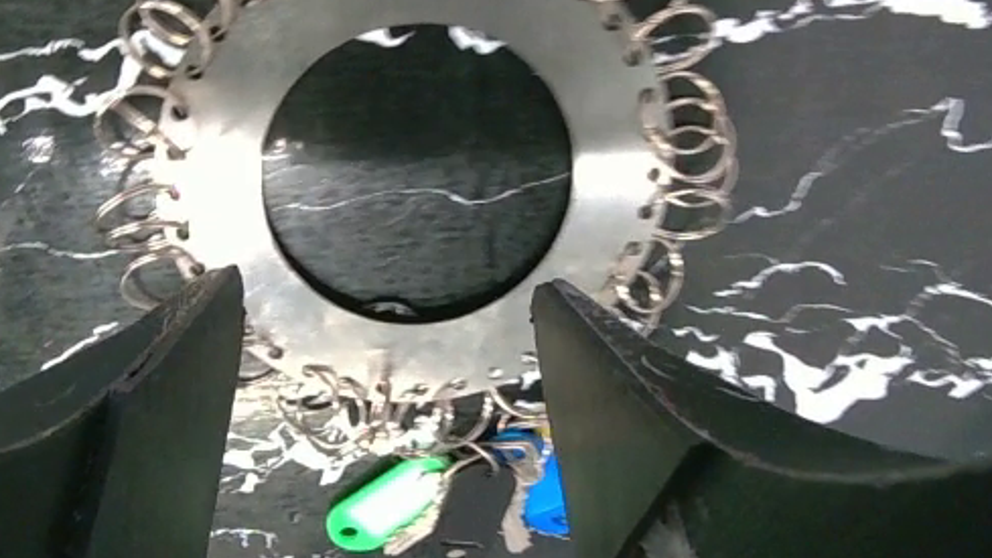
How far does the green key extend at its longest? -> 48 mm
